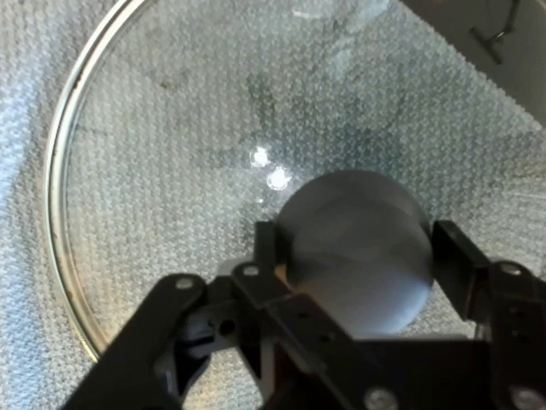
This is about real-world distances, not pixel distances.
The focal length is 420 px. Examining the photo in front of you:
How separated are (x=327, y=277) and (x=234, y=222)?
0.065 meters

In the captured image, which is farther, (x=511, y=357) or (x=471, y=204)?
(x=471, y=204)

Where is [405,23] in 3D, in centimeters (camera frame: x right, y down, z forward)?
(5.5, -7.6, 17.4)

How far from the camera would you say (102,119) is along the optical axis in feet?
0.608

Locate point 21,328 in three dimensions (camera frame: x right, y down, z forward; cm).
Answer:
(-12.4, 6.1, 20.8)

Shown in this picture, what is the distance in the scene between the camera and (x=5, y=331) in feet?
0.683

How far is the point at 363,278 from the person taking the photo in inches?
5.59

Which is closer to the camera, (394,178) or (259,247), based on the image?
(259,247)

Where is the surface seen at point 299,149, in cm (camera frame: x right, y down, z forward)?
(1.2, -2.5, 18.7)

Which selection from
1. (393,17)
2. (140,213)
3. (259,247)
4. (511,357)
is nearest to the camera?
(511,357)

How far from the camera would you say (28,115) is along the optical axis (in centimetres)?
18.3

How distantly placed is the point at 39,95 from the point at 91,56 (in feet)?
0.093

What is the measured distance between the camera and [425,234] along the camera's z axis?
15.0cm

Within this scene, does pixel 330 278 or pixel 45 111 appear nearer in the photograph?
pixel 330 278

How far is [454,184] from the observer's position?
18.9 cm

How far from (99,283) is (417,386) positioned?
0.539 ft

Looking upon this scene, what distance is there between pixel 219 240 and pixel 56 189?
77 mm

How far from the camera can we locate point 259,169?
18.9 centimetres

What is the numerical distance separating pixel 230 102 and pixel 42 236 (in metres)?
0.108

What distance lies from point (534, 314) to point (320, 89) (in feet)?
0.396

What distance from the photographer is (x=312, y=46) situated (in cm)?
17.7

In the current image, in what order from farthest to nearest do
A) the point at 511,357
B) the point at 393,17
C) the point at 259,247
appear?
the point at 393,17
the point at 259,247
the point at 511,357

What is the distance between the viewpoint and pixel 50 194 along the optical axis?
0.192 metres
